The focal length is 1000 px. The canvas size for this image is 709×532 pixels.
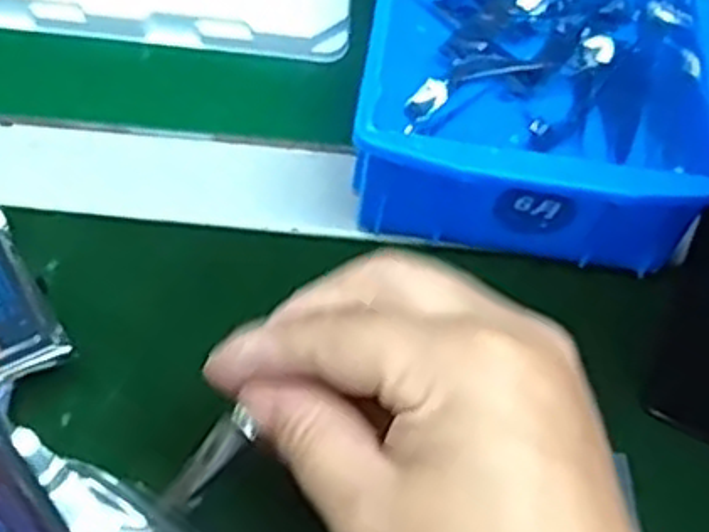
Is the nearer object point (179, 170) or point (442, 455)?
point (442, 455)

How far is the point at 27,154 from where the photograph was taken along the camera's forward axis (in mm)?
403

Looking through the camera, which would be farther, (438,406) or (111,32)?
(111,32)

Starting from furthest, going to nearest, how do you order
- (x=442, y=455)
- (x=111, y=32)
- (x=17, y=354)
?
(x=111, y=32), (x=17, y=354), (x=442, y=455)

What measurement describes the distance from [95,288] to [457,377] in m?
0.199

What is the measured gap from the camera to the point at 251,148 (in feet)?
1.389

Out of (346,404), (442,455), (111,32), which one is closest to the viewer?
(442,455)

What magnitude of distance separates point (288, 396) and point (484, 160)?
131mm

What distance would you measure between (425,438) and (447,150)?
15.1 centimetres

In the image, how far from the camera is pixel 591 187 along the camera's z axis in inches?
13.68

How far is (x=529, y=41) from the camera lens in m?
0.454

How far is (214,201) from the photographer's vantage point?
0.404 meters

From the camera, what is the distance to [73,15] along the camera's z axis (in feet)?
1.431

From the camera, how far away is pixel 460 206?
0.376m

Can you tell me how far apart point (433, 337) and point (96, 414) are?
0.548ft

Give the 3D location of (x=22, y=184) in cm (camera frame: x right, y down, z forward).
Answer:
(-13.3, -3.3, 39.2)

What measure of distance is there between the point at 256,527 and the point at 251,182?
0.149 m

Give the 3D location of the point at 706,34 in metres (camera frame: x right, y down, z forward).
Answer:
(0.133, -0.088, 0.383)

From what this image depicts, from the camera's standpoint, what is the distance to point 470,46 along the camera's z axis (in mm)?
443

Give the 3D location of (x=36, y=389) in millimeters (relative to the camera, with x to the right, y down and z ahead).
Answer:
(-111, 43, 343)

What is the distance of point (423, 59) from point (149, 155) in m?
0.127

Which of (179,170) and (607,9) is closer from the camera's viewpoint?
(179,170)

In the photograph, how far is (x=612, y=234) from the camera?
1.228 ft
